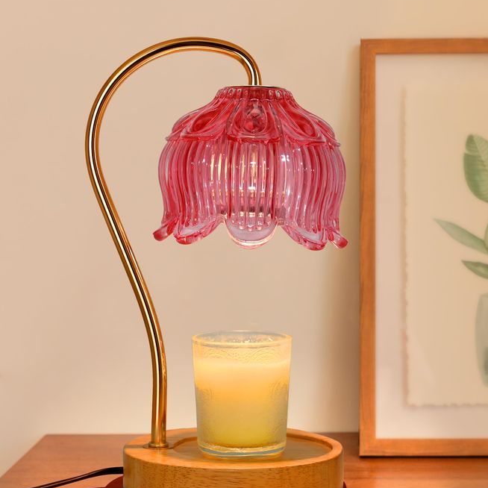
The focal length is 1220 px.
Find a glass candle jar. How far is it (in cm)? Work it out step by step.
Pixel: (242, 392)
Edges: (242, 332), (242, 456)
Size in pixels = 456 − 332 = 124 px
Actual size ≈ 8.5 cm
Distance from the camera = focal length × actual size / size in pixels = 1220 × 8.5 / 124 = 83.6 cm
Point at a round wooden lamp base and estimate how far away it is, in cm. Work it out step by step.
Pixel: (231, 476)
Edges: (124, 476), (342, 474)
Size in pixels = √((342 − 124)² + (476 − 474)²) = 218 px
Actual size ≈ 14.6 cm
Distance from the camera = focal length × actual size / size in pixels = 1220 × 14.6 / 218 = 81.7 cm
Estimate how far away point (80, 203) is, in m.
1.009
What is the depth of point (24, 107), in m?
1.006
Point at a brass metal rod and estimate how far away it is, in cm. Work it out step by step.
Pixel: (113, 210)
Edges: (148, 443), (154, 46)
Size in pixels = √((154 − 148)² + (443 − 46)²) = 397 px
Actual size ≈ 27.4 cm
Distance from the camera = focal length × actual size / size in pixels = 1220 × 27.4 / 397 = 84.2 cm
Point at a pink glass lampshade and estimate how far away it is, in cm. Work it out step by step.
Pixel: (251, 171)
Edges: (159, 165), (344, 177)
Size in pixels = √((344 − 159)² + (177 − 165)²) = 185 px
Actual size ≈ 12.1 cm
Distance from the camera = focal length × actual size / size in pixels = 1220 × 12.1 / 185 = 79.8 cm
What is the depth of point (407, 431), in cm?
96.9
